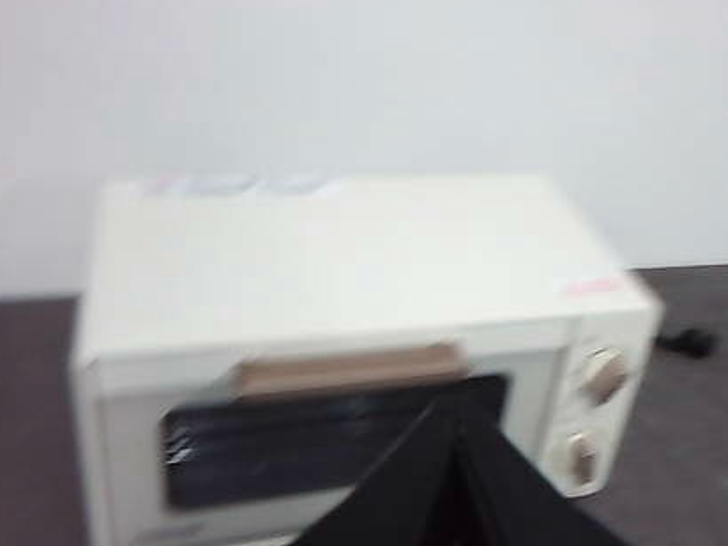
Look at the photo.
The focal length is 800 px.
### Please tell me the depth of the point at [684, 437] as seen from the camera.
0.711 m.

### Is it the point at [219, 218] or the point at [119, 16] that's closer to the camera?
Going with the point at [219, 218].

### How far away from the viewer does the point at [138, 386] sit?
Looks like 0.461 m.

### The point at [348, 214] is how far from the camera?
Depth: 0.593 m.

